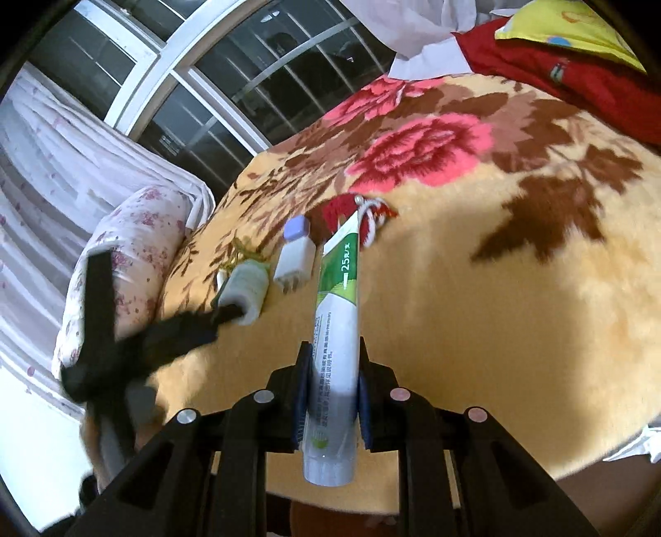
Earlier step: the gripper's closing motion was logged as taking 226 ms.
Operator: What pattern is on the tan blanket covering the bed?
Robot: Pink flowers and brown leaves
Operator: i need the depth for the floral blanket seen at x=495, y=289
Give it in millimeters. Just the number.
Robot: 112
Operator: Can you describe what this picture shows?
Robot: A black gripper holds a white and green tube in front of a bed with a tan floral blanket and a few small items on it, near a barred window and curtains.
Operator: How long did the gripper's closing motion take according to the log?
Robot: 226 ms
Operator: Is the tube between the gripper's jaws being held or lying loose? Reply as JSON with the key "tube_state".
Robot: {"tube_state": "held"}
